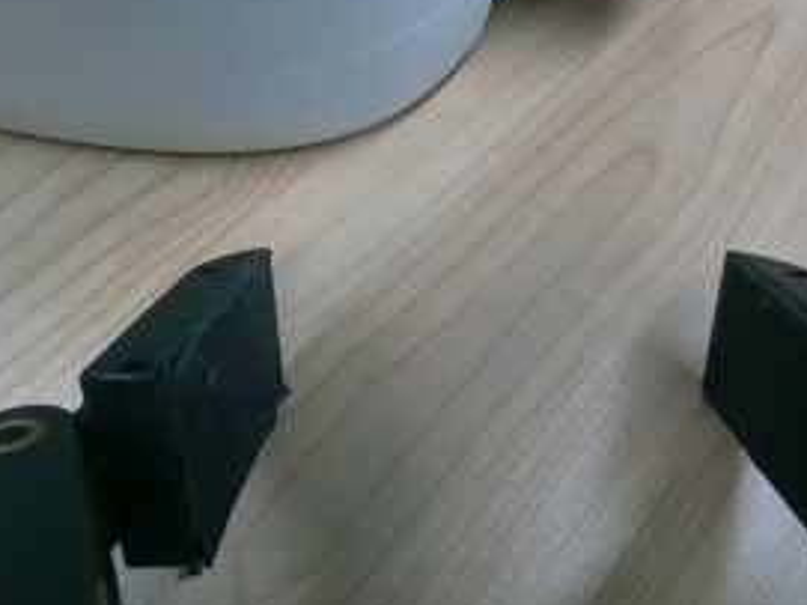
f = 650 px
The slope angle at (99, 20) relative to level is 83 deg.
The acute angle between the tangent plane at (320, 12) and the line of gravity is 3 deg.
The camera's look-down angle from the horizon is 64 deg.
